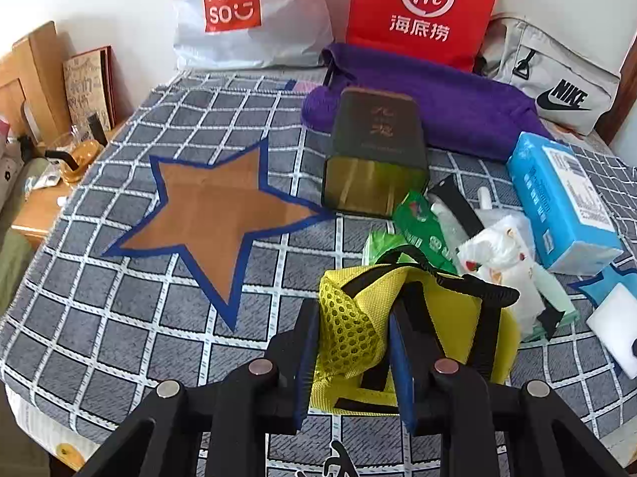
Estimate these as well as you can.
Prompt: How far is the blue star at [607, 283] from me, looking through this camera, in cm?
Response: Estimated at 25.3 cm.

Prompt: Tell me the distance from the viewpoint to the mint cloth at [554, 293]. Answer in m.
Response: Roughly 0.224 m.

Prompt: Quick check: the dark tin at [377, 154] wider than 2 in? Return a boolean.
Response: True

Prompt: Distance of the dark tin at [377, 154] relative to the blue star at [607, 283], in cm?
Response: That's roughly 29.3 cm.

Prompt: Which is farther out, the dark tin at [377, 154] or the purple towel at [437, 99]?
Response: Looks like the purple towel.

